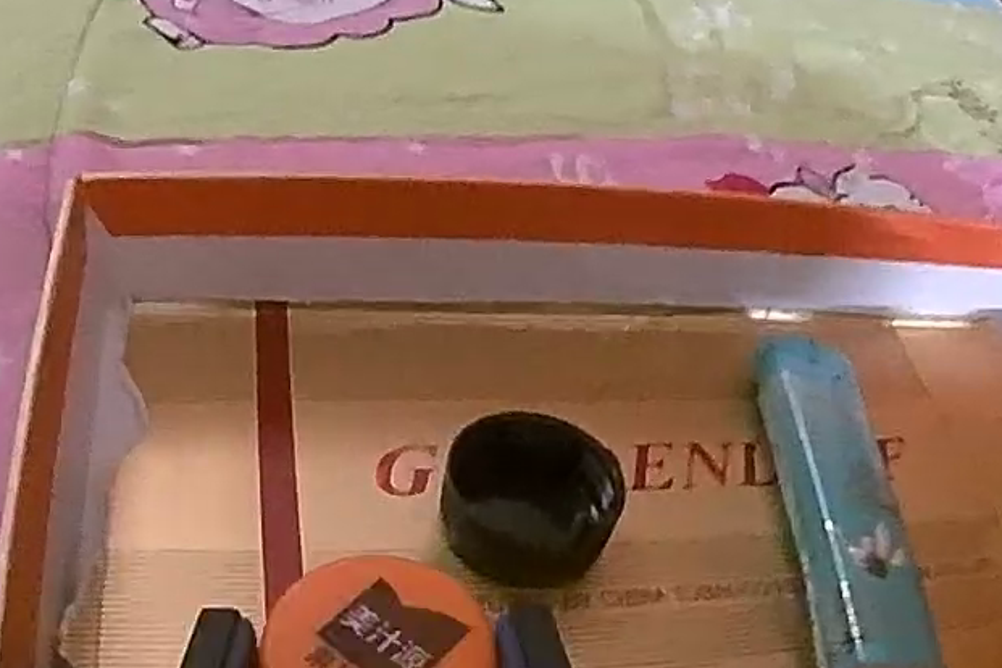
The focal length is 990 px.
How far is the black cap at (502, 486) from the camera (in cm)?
16.3
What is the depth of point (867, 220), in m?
0.197
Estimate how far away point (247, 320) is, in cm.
19.5
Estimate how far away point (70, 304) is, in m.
0.162
